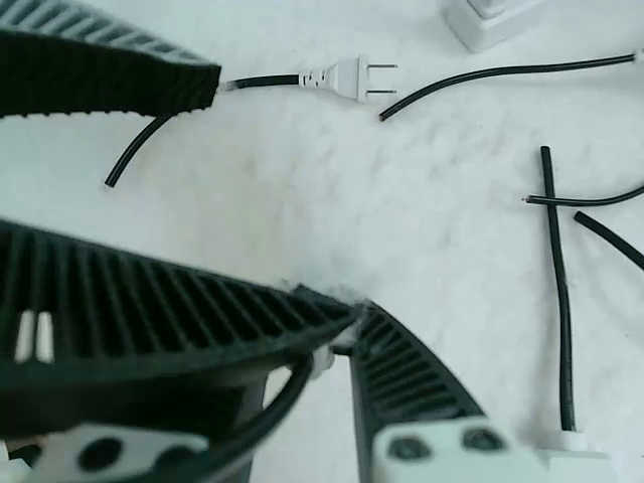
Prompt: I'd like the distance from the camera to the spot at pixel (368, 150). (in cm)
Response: Maybe 24.1 centimetres.

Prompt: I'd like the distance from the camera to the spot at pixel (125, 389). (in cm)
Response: It's roughly 6.5 centimetres from the lens.

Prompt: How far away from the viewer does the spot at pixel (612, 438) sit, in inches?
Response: 7.4 inches or so.

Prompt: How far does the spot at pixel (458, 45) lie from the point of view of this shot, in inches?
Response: I'd say 10.2 inches.

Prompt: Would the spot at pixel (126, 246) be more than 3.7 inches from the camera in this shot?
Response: Yep

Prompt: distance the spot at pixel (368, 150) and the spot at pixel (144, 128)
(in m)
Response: That's roughly 0.122 metres.

